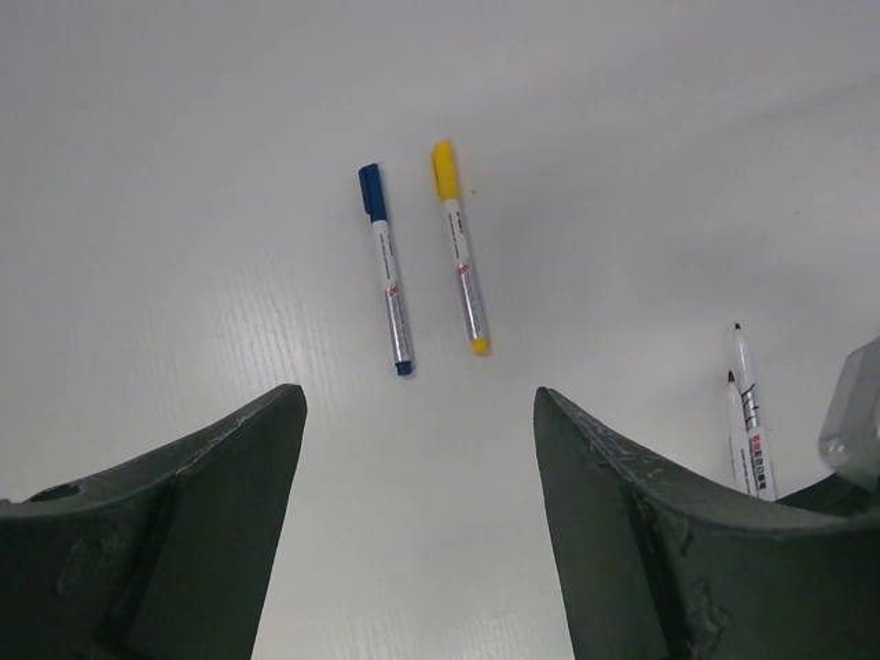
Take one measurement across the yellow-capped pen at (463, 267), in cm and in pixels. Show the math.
True size ≈ 14.0 cm
Edges: (439, 143), (480, 354)
Apparent size = √((480 - 439)² + (354 - 143)²) = 215 px
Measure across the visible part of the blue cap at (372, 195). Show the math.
True size ≈ 3.7 cm
Edges: (368, 166), (377, 220)
Apparent size = √((377 - 368)² + (220 - 166)²) = 55 px
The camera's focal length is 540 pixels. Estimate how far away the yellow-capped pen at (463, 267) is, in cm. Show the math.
Distance from the camera = focal length · true size / apparent size = 540 · 14.0 / 215 = 35.2 cm
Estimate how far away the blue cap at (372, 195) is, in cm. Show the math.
Distance from the camera = focal length · true size / apparent size = 540 · 3.7 / 55 = 36.3 cm
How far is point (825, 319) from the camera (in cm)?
32.1
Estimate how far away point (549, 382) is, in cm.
32.3
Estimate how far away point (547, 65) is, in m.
0.366
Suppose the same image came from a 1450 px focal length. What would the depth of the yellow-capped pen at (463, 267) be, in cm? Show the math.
Distance from the camera = focal length · true size / apparent size = 1450 · 14.0 / 215 = 94.4 cm
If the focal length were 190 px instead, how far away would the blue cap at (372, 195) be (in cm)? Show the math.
Distance from the camera = focal length · true size / apparent size = 190 · 3.7 / 55 = 12.8 cm
